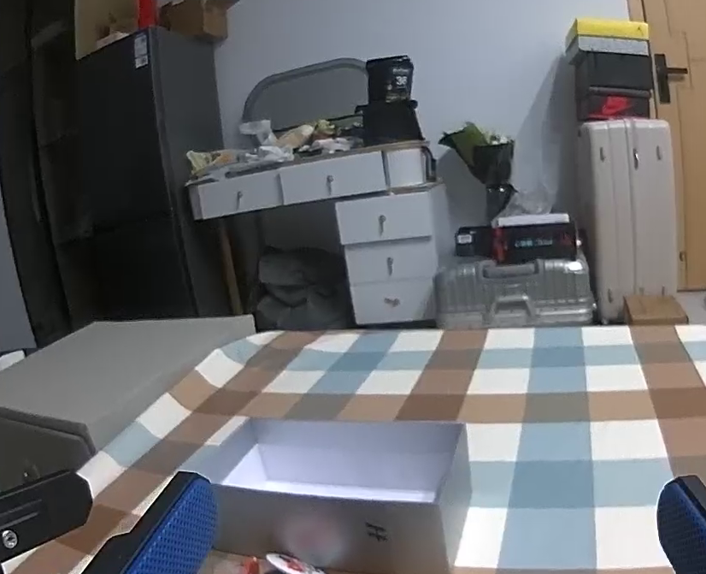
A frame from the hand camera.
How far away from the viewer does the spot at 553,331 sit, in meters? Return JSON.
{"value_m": 0.66}
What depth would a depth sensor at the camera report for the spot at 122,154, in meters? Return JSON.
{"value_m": 2.07}
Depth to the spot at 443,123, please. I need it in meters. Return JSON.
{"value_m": 2.13}
